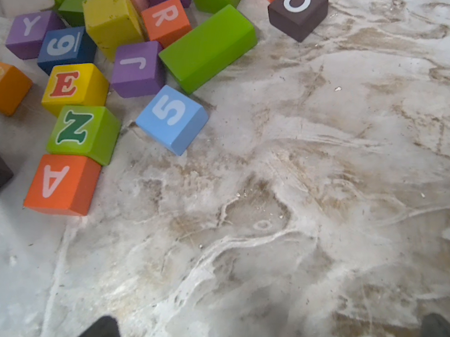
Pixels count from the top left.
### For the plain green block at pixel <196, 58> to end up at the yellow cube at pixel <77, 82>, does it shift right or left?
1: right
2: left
2

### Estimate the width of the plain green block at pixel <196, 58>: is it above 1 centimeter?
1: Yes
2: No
1

